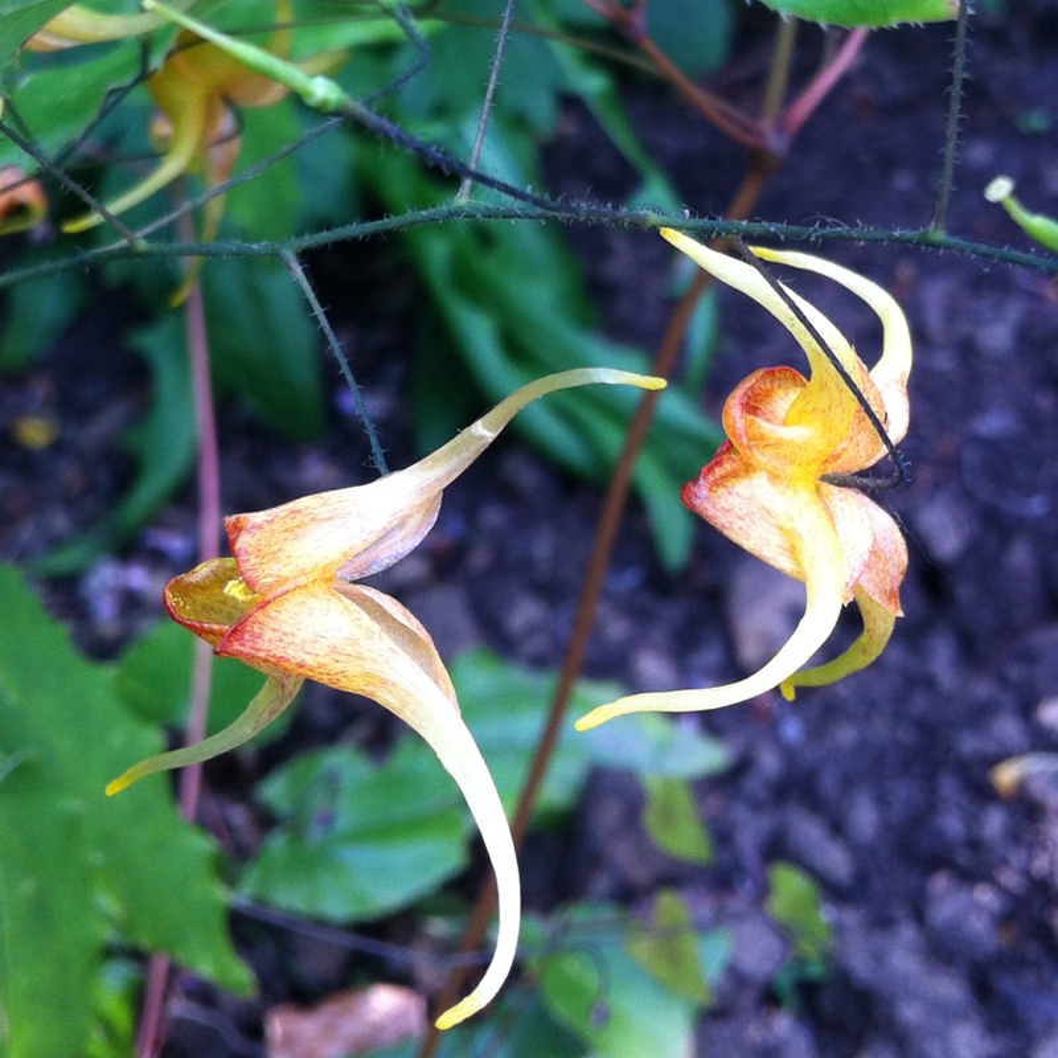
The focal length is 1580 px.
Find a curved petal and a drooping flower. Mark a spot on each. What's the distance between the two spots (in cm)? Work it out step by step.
Curved petal: pixel (405, 689), depth: about 9.1 cm
Drooping flower: pixel (356, 628), depth: about 9.1 cm
Offset in the image plane: about 0.5 cm
Depth offset = 9.1 - 9.1 = 0.0 cm
Total distance = sqrt(offset in the image plane^2 + depth offset^2) = sqrt(0.5^2 + 0.0^2) = 0.5 cm
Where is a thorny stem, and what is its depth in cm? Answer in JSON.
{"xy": [339, 356], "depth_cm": 9.5}
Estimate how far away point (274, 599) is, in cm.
9.0
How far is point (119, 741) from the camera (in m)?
0.14
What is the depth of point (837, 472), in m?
0.10
